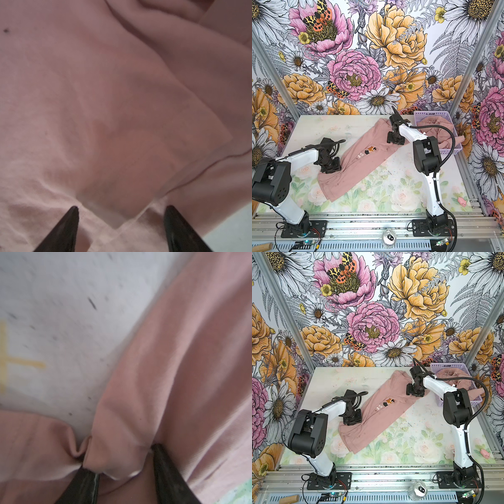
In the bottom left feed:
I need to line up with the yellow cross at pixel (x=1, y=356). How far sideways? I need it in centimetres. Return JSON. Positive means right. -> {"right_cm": -5}
